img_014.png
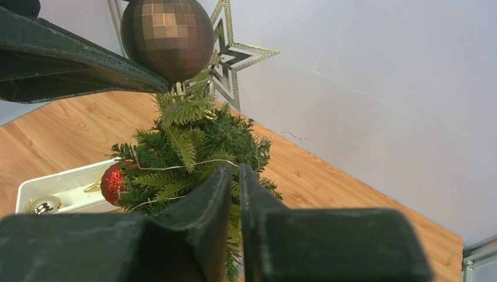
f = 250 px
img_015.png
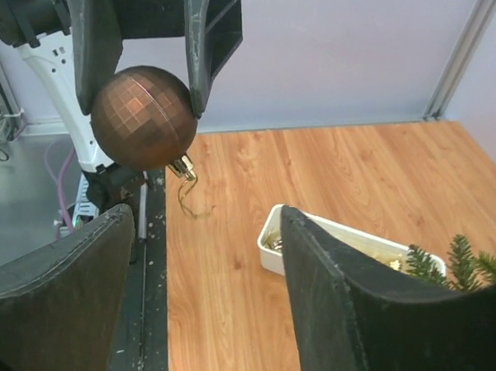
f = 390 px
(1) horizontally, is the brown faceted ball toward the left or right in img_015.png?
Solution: left
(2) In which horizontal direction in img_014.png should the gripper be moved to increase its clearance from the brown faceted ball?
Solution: right
